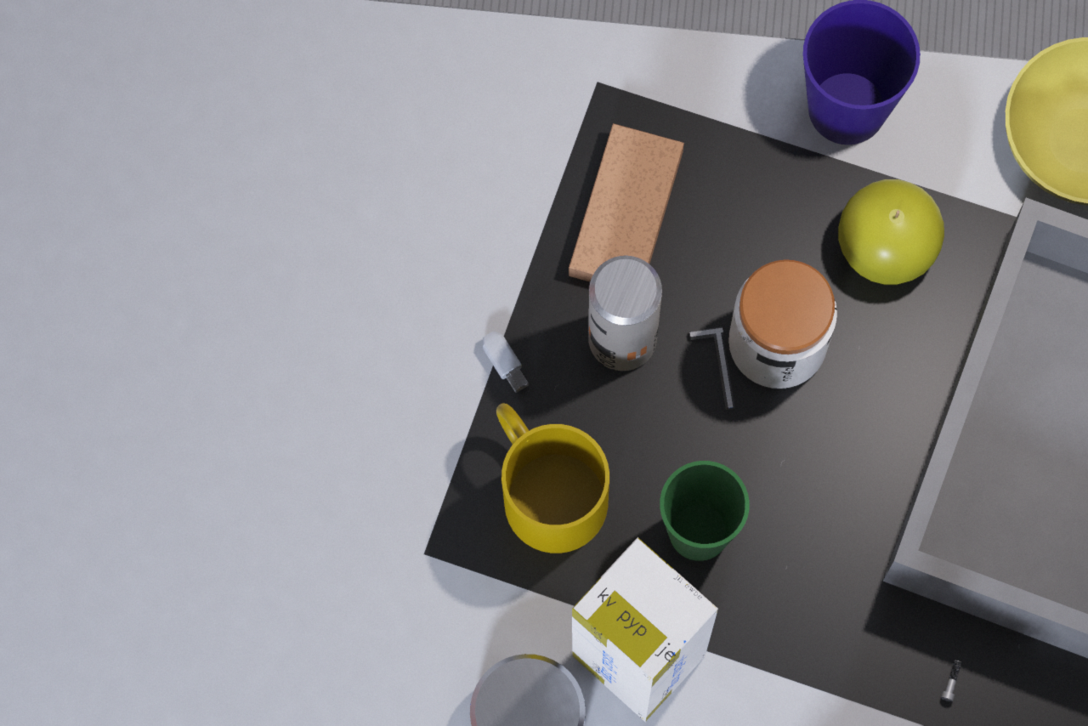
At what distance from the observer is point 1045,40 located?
3148 millimetres

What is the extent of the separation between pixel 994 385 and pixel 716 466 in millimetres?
253

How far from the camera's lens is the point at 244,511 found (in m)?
2.10

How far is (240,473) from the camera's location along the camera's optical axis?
6.917 feet

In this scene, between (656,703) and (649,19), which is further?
(649,19)

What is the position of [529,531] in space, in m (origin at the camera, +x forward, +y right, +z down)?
(2.038, -0.010, 0.125)

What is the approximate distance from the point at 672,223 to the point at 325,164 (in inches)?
10.93

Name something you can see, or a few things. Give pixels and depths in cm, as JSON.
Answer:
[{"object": "can", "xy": [624, 312], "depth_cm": 199.9}, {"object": "bolt", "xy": [951, 683], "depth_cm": 205.1}]

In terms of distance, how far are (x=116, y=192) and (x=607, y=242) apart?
0.39 m

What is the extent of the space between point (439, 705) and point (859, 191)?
50.4cm

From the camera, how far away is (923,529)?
6.607 ft

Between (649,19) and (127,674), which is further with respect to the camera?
(649,19)

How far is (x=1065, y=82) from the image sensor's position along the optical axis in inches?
85.51

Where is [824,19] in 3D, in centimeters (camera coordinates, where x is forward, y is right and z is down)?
(208.6, 21.2, -26.0)

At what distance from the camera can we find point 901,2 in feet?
10.38

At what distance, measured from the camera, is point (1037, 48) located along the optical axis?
10.319 ft

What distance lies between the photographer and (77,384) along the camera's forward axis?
2.13m

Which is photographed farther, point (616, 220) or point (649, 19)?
point (649, 19)
